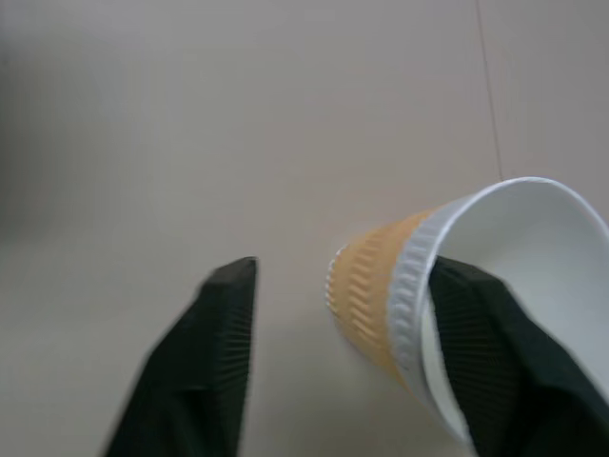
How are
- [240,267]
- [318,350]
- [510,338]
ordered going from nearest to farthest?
[510,338] → [240,267] → [318,350]

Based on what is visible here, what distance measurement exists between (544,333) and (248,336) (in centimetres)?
5.8

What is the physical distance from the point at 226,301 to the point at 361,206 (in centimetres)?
12.5

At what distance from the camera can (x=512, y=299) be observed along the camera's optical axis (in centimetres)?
7.2

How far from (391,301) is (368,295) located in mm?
20

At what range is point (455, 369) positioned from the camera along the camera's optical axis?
81 millimetres

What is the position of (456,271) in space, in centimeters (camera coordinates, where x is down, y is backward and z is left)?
(0.9, -8.4, -3.5)

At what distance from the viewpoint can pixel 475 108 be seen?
21.9 centimetres

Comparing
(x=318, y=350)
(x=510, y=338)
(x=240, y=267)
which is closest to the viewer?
(x=510, y=338)

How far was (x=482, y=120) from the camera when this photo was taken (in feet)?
0.723

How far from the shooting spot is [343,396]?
0.525ft

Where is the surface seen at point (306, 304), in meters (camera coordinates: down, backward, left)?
(0.032, -0.169, -0.003)

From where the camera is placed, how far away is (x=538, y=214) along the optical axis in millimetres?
114

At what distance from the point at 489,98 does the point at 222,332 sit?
224mm

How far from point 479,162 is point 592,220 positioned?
118 mm

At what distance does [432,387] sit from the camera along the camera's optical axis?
3.75 inches

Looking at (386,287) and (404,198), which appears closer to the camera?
(386,287)

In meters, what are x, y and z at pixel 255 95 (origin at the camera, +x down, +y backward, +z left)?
(-0.062, -0.172, 0.020)

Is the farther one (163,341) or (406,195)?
(406,195)

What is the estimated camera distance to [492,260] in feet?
0.449

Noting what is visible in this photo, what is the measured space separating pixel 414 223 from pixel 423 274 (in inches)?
0.89

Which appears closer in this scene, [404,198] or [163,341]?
[163,341]

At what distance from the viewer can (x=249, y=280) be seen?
90 mm
